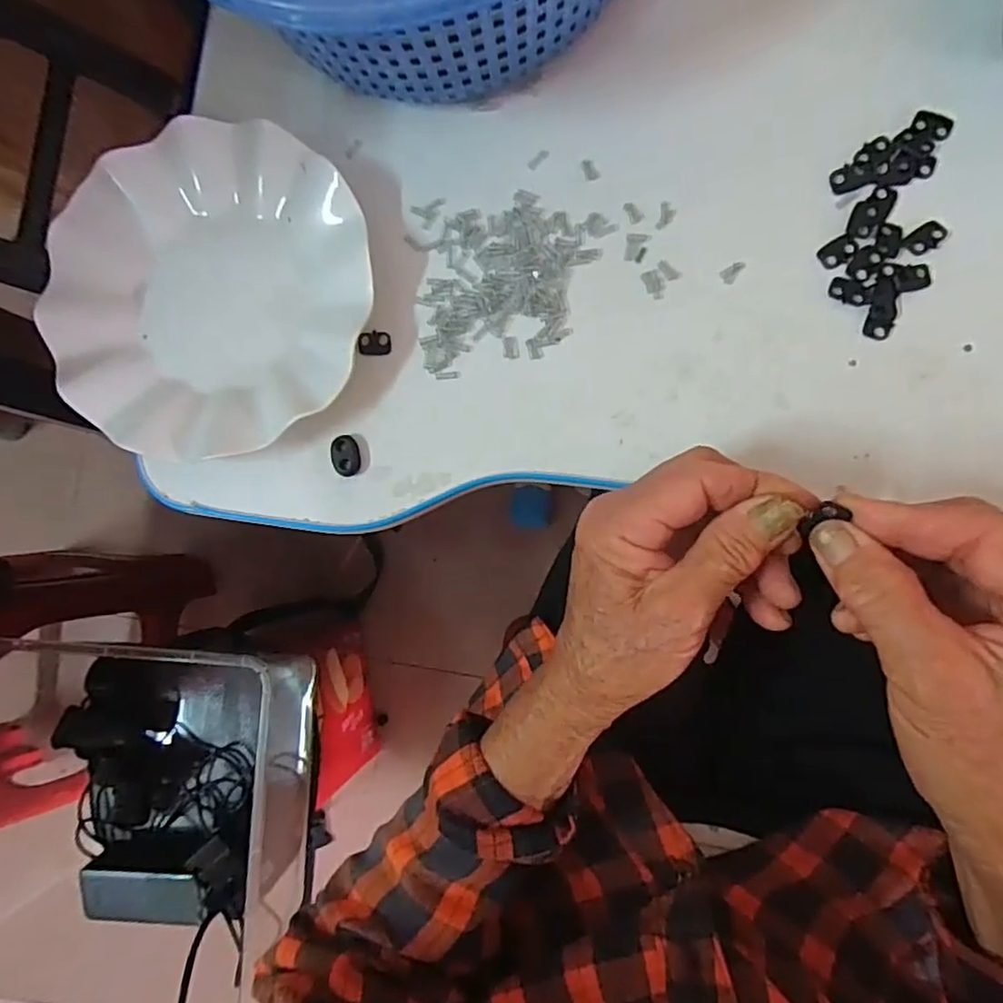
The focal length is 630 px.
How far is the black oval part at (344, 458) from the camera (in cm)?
33.4
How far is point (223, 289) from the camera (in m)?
0.33
